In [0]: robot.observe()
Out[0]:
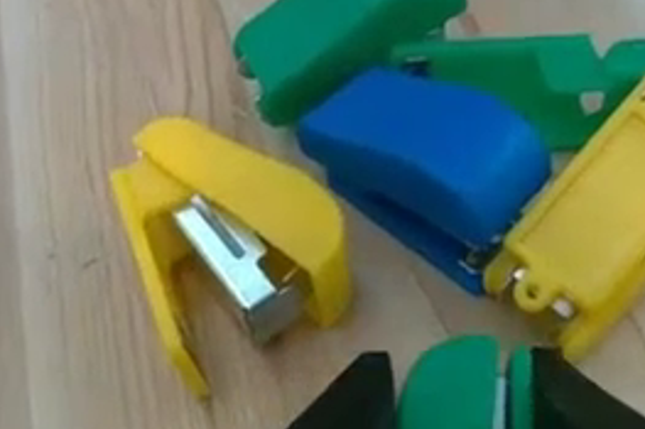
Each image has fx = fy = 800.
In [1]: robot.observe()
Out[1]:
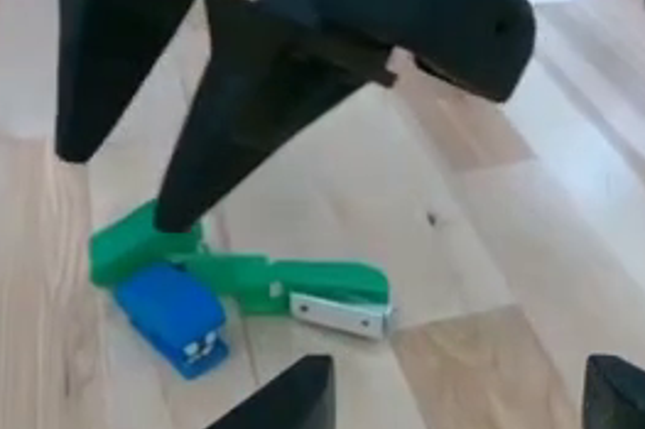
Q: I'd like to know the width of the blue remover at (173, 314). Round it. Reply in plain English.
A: The estimated width of the blue remover at (173, 314) is 1 inch.
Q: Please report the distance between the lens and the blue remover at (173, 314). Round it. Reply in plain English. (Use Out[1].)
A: Judging by eye, the blue remover at (173, 314) is 9 inches from the camera.
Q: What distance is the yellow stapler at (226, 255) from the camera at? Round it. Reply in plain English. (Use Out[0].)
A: The yellow stapler at (226, 255) sits 4 inches from the camera.
